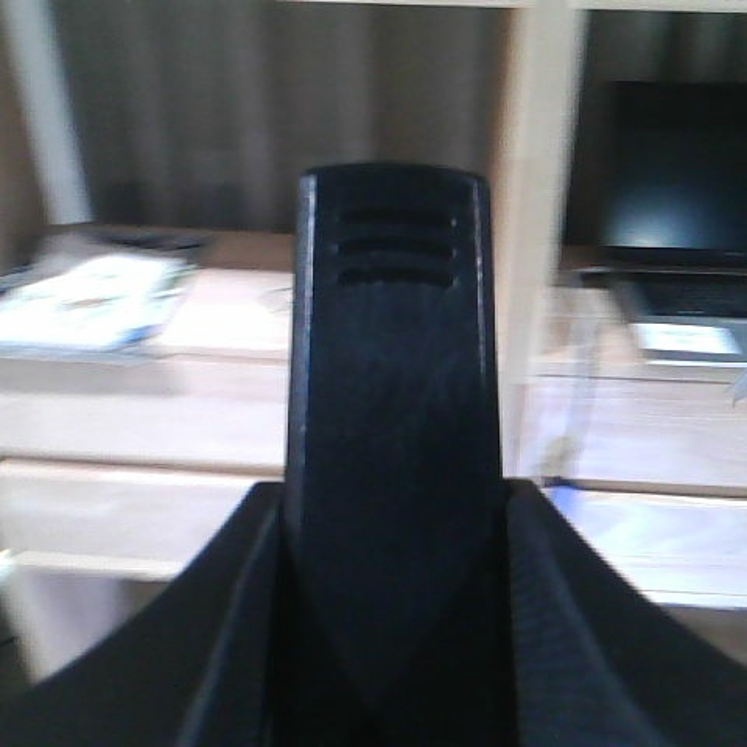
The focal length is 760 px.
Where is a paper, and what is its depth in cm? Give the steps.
Position in the image: (688, 338)
Endpoints: (636, 335), (735, 341)
Apparent span = √((735 − 636)² + (341 − 335)²) = 99 px
True span ≈ 9.4 cm
Depth = focal length × true span / apparent span = 760 × 9.4 / 99 = 72.2 cm
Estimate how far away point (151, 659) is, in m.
0.07
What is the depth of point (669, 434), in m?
0.79
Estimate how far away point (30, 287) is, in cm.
82.8
